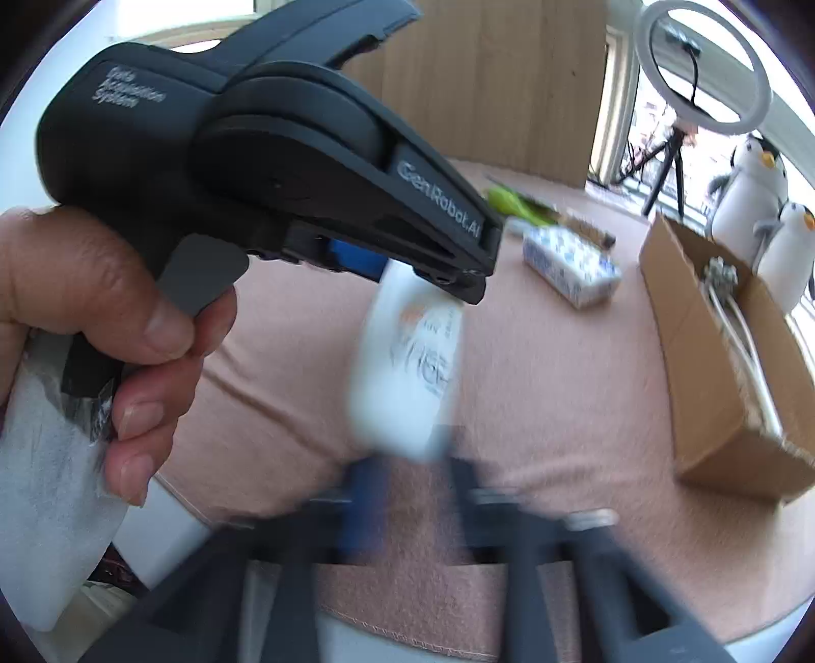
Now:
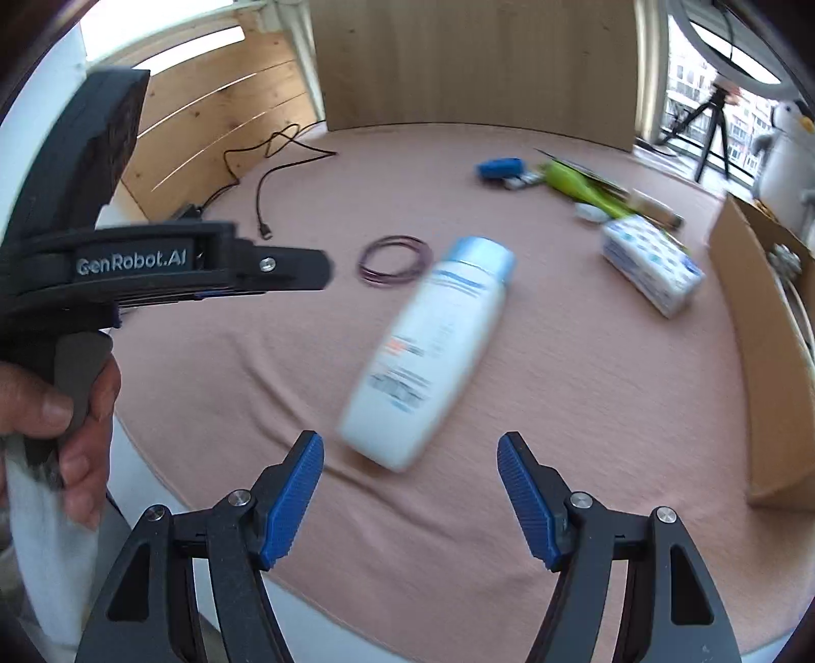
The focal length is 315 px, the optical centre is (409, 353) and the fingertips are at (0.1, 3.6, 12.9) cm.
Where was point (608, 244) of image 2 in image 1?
[527, 248]
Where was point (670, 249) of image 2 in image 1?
[587, 254]
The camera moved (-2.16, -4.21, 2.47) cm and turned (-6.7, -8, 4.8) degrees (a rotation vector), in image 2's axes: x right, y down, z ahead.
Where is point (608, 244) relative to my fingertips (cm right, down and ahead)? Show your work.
In image 1: (527, 248)
Lens distortion: too large to triangulate
Depth ≈ 18.2 cm
Right of the camera ≈ 14.3 cm
Down from the camera ≈ -7.8 cm
From the fingertips = (right, down, depth) − fingertips = (14.3, -7.8, 18.2) − (0.1, 3.6, 12.9) = (14.2, -11.4, 5.3) cm
Is that point where the fingertips would close? no
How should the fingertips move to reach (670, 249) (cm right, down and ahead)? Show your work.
In image 1: (587, 254)
Lens distortion: too large to triangulate
Depth ≈ 15.5 cm
Right of the camera ≈ 18.4 cm
Down from the camera ≈ -7.3 cm
From the fingertips = (right, down, depth) − fingertips = (18.4, -7.3, 15.5) − (0.1, 3.6, 12.9) = (18.3, -10.9, 2.6) cm
Is that point where the fingertips would close? no
